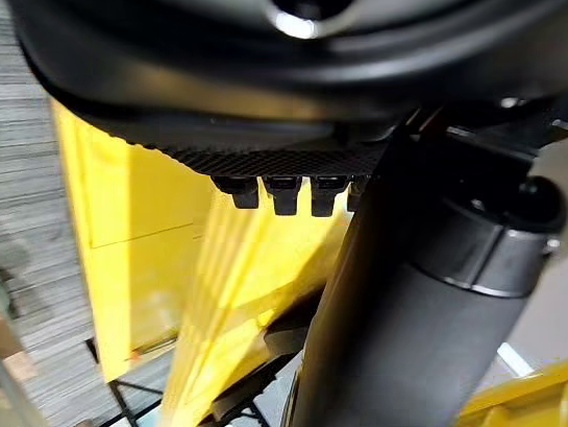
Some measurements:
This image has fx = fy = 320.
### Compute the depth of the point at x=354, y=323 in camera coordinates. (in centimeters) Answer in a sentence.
The camera is separated from the point at x=354, y=323 by 5.9 centimeters.

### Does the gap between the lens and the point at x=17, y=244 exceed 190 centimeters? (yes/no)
no

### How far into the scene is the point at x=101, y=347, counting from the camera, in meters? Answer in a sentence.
The estimated depth of the point at x=101, y=347 from the camera is 0.979 meters.

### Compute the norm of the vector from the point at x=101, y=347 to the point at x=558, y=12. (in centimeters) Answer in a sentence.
The distance separating the point at x=101, y=347 and the point at x=558, y=12 is roughly 119.0 centimeters.

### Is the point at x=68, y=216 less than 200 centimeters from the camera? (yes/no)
yes

